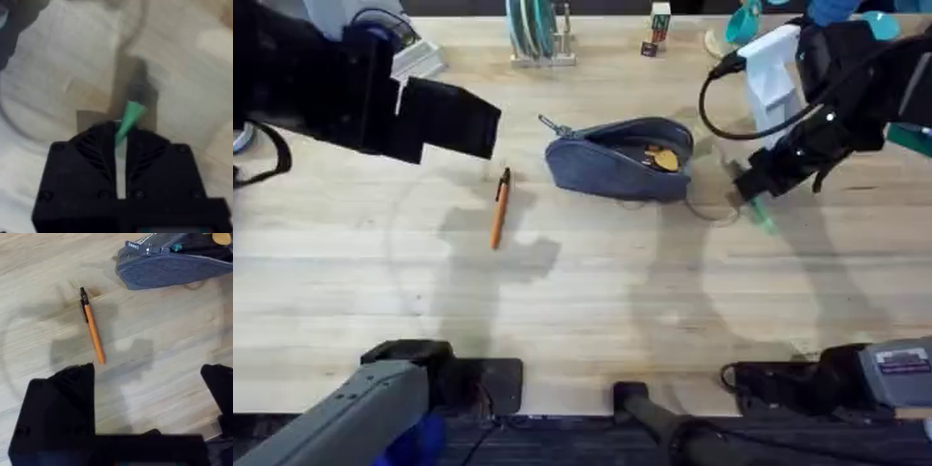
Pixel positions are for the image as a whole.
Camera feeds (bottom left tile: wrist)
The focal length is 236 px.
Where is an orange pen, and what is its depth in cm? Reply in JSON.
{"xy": [92, 327], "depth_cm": 43.6}
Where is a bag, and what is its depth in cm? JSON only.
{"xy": [184, 265], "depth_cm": 37.2}
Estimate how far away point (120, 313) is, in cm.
44.8
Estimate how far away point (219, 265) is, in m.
0.370
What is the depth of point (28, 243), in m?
0.415
